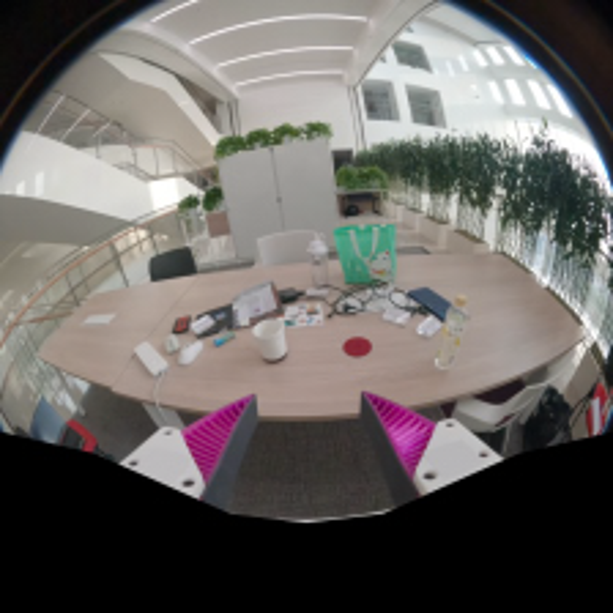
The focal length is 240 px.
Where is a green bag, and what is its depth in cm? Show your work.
Location: (365, 255)
Edge pixels: (337, 254), (395, 254)
Size in the image = 395 - 337 = 58 px
Physical size ~ 25.3 cm
Depth = focal length * physical size / size in the image = 240 * 25.3 / 58 = 104.7 cm
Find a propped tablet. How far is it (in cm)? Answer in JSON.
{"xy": [255, 305], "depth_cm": 98.8}
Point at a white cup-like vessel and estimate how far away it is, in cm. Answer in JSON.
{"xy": [272, 337], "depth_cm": 66.2}
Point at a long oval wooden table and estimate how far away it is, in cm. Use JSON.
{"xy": [329, 370], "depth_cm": 66.0}
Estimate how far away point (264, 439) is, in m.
1.229
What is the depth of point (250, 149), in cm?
279.3
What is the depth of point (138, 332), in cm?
95.3
